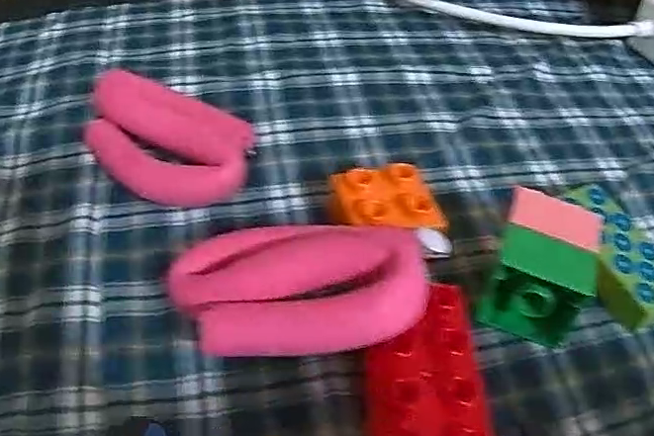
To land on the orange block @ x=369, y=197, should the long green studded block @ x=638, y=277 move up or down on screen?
up
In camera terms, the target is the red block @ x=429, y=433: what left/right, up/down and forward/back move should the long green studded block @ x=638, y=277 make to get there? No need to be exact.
3 inches to the left, then 2 inches down, then 2 inches back
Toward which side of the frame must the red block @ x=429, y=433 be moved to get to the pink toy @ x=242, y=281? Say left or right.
left
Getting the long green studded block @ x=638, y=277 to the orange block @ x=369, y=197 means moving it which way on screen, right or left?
left
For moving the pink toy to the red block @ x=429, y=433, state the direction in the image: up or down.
down
